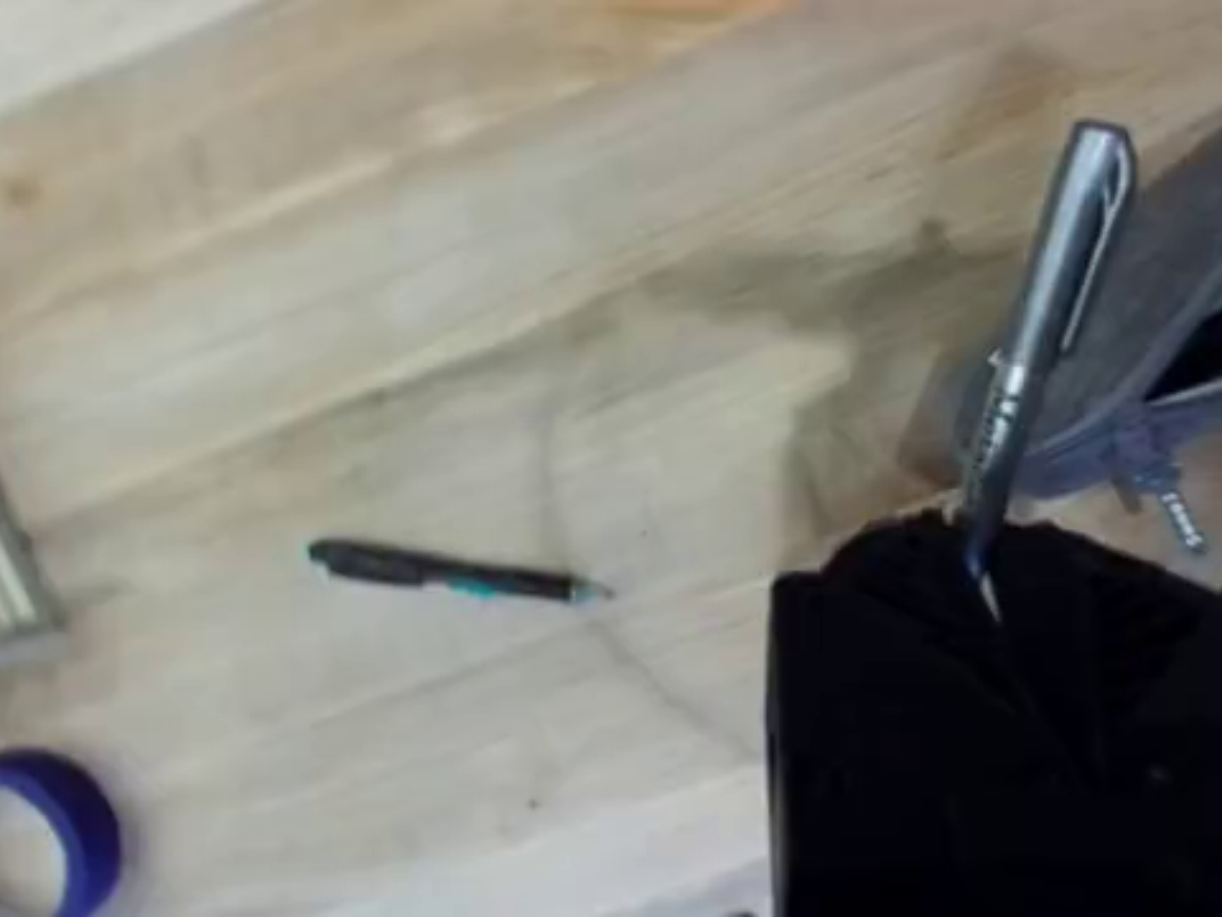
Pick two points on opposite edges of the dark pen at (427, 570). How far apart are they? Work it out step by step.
Physical span ≈ 14.0 cm
Edge pixels: (308, 552), (597, 598)
Apparent span = √((597 - 308)² + (598 - 552)²) = 293 px
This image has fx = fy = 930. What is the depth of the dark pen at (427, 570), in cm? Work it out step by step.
Distance = focal length · physical span / apparent span = 930 · 14.0 / 293 = 44.4 cm
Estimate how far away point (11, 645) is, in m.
0.454
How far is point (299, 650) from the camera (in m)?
0.456
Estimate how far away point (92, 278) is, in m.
0.446
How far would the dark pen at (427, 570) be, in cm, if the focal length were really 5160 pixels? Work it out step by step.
Distance = focal length · physical span / apparent span = 5160 · 14.0 / 293 = 246.6 cm
